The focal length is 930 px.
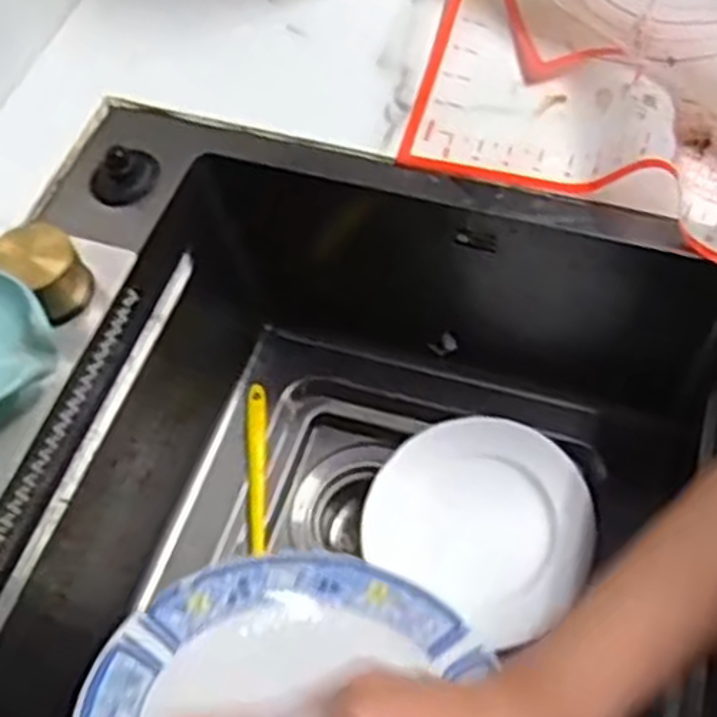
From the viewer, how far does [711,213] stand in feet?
1.804

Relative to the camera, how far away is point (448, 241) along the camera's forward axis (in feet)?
2.013

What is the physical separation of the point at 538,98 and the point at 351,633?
1.159 feet

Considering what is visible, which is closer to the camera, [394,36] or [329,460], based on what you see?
[394,36]

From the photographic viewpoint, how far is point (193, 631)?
0.465 meters

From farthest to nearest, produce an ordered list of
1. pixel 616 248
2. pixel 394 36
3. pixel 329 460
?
pixel 329 460 → pixel 394 36 → pixel 616 248

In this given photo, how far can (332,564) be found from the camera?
50.2 cm

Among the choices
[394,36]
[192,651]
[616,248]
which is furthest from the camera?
[394,36]

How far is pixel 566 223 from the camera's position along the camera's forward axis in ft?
1.852

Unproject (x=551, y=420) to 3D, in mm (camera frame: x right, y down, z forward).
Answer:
(151, 47, 723)

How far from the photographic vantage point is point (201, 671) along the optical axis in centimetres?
44.8

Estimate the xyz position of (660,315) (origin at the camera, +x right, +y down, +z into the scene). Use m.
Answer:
(0.205, -0.029, 0.615)

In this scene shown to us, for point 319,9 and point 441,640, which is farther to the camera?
point 319,9

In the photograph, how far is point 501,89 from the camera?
609 mm

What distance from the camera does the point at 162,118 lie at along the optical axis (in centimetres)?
63.4

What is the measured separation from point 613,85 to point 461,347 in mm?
247

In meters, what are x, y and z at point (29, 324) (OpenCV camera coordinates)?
(-0.170, -0.020, 0.514)

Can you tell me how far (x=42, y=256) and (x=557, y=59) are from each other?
0.351 metres

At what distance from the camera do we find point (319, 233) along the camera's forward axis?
2.180ft

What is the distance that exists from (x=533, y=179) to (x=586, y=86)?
0.267ft

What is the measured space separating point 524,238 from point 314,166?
14.4 centimetres

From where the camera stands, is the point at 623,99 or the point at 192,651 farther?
the point at 623,99

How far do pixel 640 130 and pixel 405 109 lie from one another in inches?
6.29
